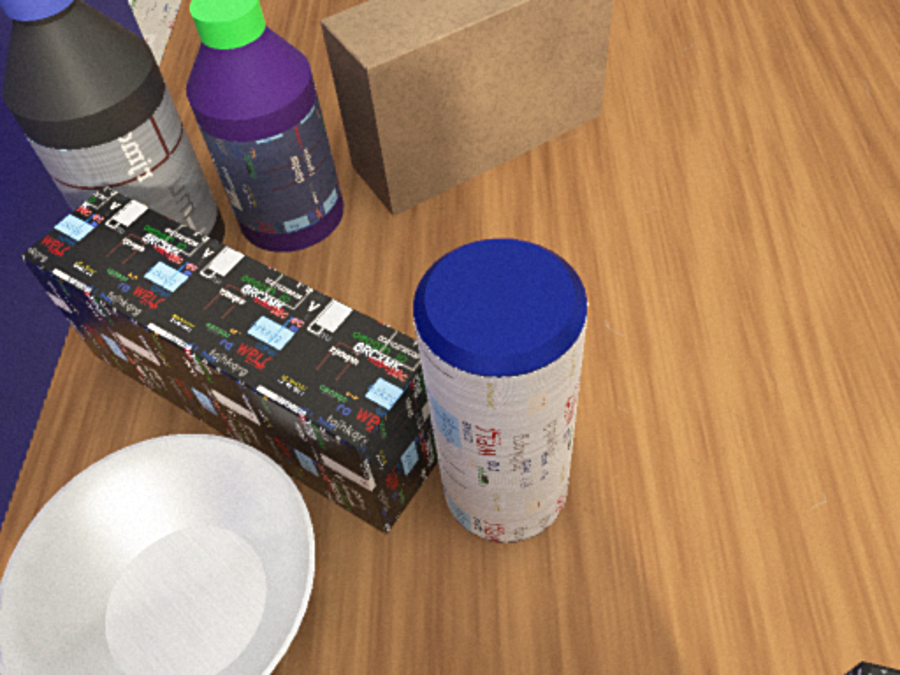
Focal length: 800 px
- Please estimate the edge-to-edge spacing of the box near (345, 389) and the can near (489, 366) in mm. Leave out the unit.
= 5
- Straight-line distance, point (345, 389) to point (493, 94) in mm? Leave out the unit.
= 208
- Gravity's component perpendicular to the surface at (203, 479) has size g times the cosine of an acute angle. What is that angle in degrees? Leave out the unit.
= 51
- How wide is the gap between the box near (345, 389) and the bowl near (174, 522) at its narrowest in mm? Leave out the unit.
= 8
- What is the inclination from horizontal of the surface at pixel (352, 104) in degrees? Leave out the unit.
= 90
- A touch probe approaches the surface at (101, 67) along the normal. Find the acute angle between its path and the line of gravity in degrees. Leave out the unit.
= 57
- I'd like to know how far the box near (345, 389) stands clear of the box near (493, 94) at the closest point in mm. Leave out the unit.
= 104
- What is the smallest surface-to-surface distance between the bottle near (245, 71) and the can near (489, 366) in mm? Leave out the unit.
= 151
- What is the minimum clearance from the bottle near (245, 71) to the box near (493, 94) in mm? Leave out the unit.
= 16
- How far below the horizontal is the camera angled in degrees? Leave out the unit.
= 54
